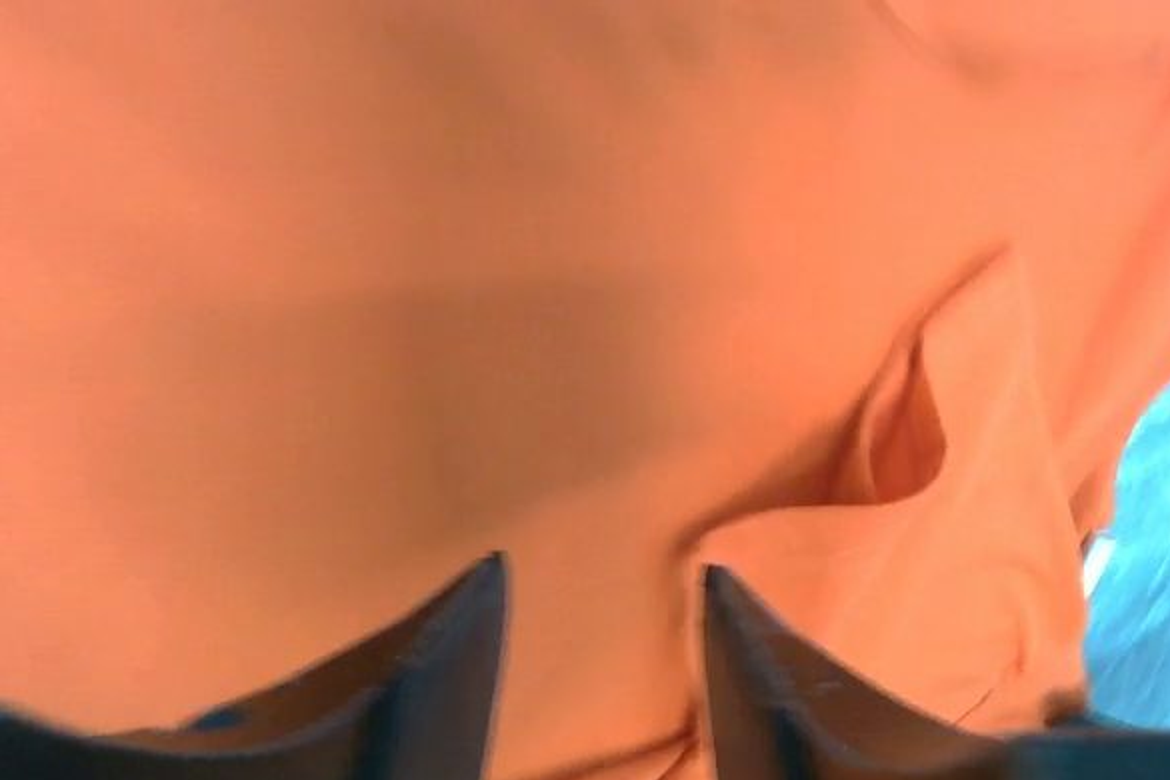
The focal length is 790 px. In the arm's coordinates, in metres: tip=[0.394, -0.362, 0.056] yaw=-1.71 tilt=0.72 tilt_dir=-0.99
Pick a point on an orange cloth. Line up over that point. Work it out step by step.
Orange cloth: at (811, 295)
Spot straight below the gripper: (521, 507)
Gap right in the picture ≈ 0.078 m
Gap up in the picture ≈ 0.040 m
Picture right, in the arm's axes = (cos(yaw), sin(yaw)) = (cos(-1.71), sin(-1.71)) = (-0.139, -0.990)
Picture up, in the arm's axes = (-sin(yaw), cos(yaw)) = (0.990, -0.139)
Move = gap right × picture right + gap up × picture up = 0.078 × (-0.139, -0.990) + 0.040 × (0.990, -0.139) = (0.029, -0.083) m
Goal = tip + move = (0.394, -0.362) + (0.029, -0.083) = (0.423, -0.445) m
Length of the move = √(0.029² + (-0.083)²) = 0.088 m
Already lined up (within 0.02 m)? 0.088 ≥ 0.02, so no
